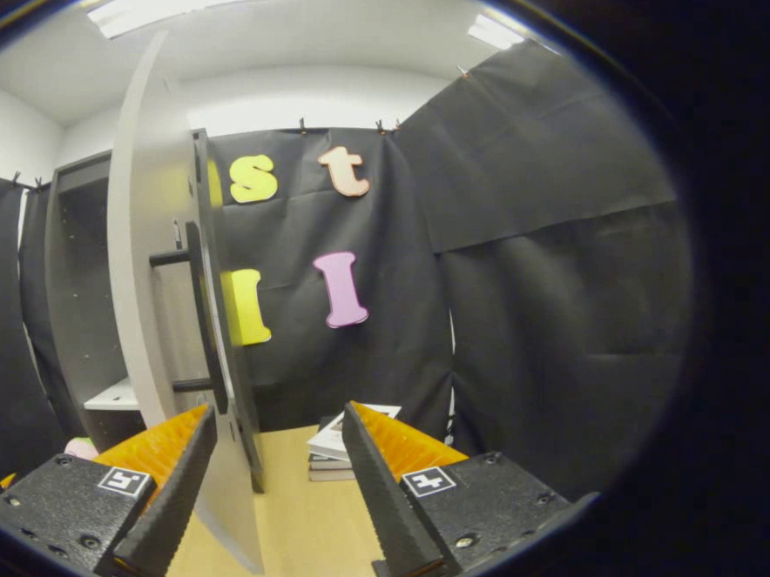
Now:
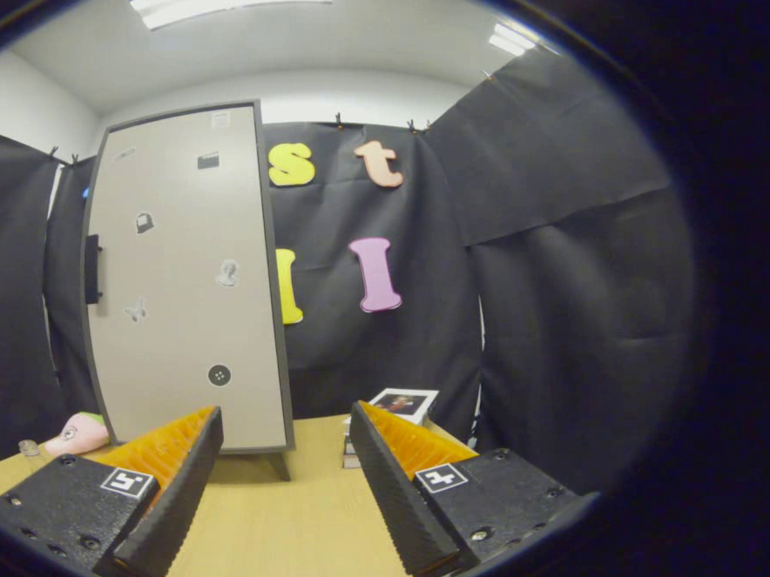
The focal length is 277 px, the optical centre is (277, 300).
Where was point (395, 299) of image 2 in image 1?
[361, 313]
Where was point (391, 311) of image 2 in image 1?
[357, 325]
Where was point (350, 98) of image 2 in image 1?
[315, 98]
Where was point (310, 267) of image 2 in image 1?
[275, 286]
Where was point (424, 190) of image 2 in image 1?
[392, 195]
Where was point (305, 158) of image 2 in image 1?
[267, 171]
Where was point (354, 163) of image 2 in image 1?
[318, 172]
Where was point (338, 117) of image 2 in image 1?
[301, 122]
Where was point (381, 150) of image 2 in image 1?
[347, 157]
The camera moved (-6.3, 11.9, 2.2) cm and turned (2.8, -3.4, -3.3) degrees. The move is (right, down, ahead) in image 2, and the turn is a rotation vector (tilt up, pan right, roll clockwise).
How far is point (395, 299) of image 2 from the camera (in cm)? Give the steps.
In image 1: (361, 313)
Lens distortion: too large to triangulate
Depth ≈ 90.0 cm
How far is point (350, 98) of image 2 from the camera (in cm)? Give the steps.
In image 1: (315, 98)
Lens distortion: too large to triangulate
Depth ≈ 105.0 cm
